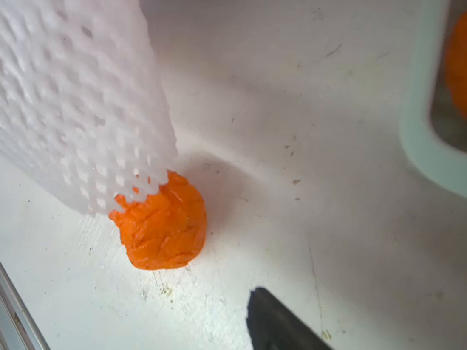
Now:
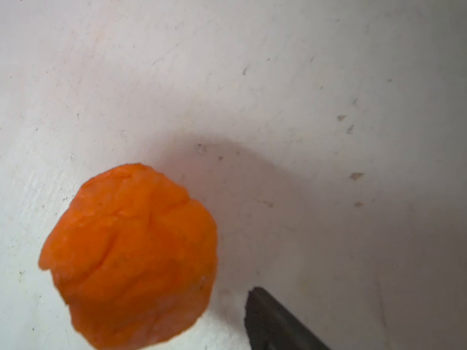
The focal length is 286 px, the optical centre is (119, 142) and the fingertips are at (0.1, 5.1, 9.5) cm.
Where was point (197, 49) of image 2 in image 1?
[206, 107]
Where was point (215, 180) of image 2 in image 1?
[214, 185]
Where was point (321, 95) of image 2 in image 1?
[275, 133]
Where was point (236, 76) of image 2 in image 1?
[227, 123]
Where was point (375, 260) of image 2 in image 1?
[307, 233]
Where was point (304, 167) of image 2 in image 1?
[266, 177]
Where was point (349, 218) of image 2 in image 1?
[292, 208]
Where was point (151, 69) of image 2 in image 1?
[180, 118]
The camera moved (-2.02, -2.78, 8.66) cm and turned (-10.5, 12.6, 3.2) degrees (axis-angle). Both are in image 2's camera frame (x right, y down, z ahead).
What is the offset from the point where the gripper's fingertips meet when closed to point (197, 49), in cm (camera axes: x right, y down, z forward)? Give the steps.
Same point in image 1: (206, 107)
Lens distortion: small
Corrected for the turn = (206, 107) rotated by (10.5, -12.6, -3.2) degrees = (139, 51)
Shift in x = 139 - 197 = -58 px
Pixels from centre = 139 - 119 = 20 px
Depth = (focal length * move right - pixels from centre * move ahead) / shift = (286 * (-2.02) - 20 * 8.66) / (-58) = (-577.72 - 173.2) / (-58) = -750.92 / (-58) = 12.9 cm
Right of the camera ~ 3.5 cm
Down from the camera ~ -3.9 cm
From the fingertips = (right, down, depth) - fingertips = (3.5, -3.9, 12.9) - (0.1, 5.1, 9.5) = (3.4, -9.0, 3.4) cm
Is that point where the fingertips would close? no
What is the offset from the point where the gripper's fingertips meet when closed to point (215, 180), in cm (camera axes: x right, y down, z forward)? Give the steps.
Same point in image 1: (214, 185)
Lens distortion: small
Corrected for the turn = (214, 185) rotated by (10.5, -12.6, -3.2) degrees = (148, 128)
Shift in x = 148 - 215 = -67 px
Pixels from centre = 148 - 119 = 29 px
Depth = (focal length * move right - pixels from centre * move ahead) / shift = (286 * (-2.02) - 29 * 8.66) / (-67) = (-577.72 - 251.14) / (-67) = -828.86 / (-67) = 12.4 cm
Right of the camera = (x - centre x) * depth / focal length = (215 - 119) * 12.4 / 286 = 4.2 cm
Down from the camera = (y - centre y) * depth / focal length = (180 - 142) * 12.4 / 286 = 1.6 cm
From the fingertips = (right, down, depth) - fingertips = (4.2, 1.6, 12.4) - (0.1, 5.1, 9.5) = (4.1, -3.5, 2.9) cm
Is that point where the fingertips would close? no
